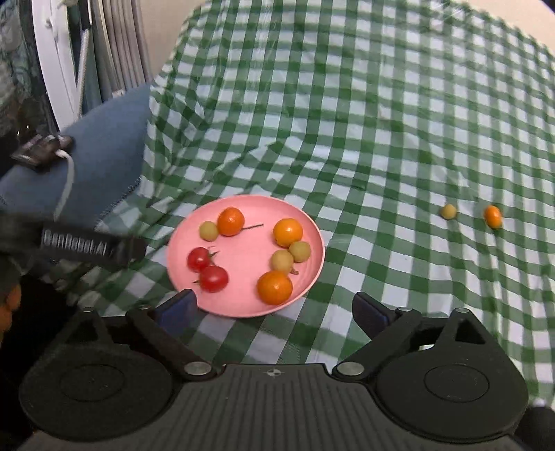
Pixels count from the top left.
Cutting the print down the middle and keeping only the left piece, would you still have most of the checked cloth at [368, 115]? no
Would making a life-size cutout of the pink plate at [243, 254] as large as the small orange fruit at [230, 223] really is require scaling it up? no
